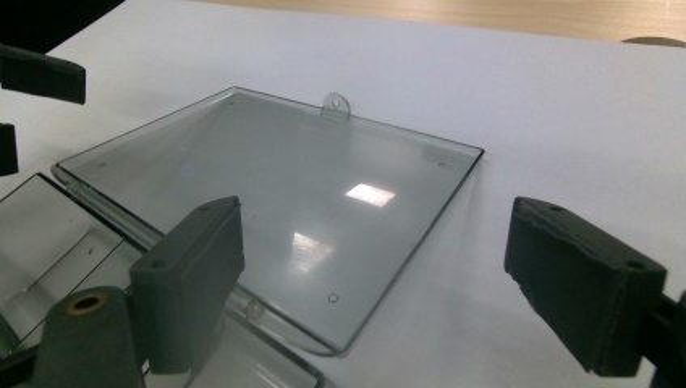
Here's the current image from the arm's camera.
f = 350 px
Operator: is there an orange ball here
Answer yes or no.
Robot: No.
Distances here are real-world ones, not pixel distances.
Operator: If I drew a straight line from pixel column 605, row 186 to pixel column 507, row 128, how long would it be? Reply in plain English.
Robot: 53 millimetres
Operator: Which of the hinge at pixel column 122, row 220 or pixel column 206, row 91 is the shorter distance from the camera? Reply in plain English.
Robot: Closer: the hinge at pixel column 122, row 220
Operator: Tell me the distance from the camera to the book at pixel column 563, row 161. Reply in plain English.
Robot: This image doesn't seem to have a book in it.
